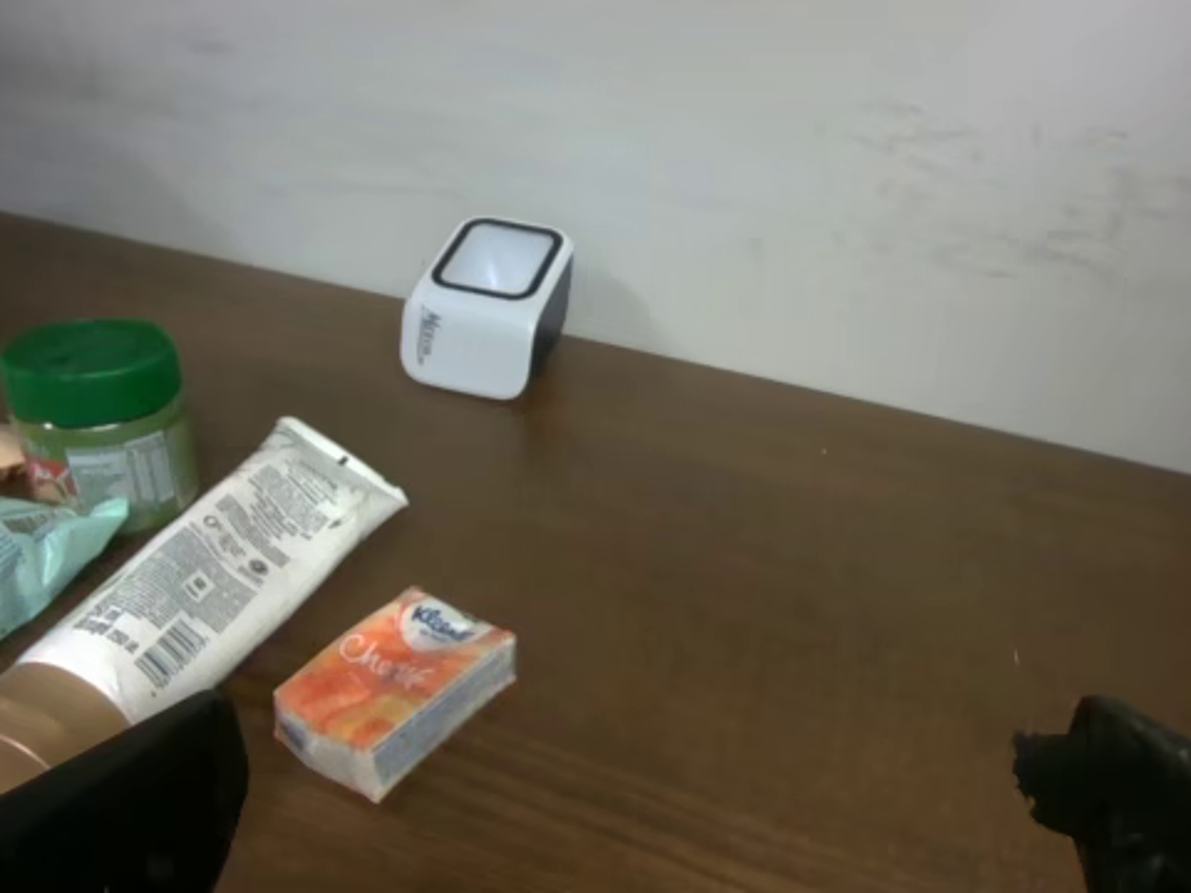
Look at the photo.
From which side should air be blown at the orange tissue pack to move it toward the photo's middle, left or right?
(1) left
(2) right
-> (1)
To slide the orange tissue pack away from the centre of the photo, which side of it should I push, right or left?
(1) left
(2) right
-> (2)
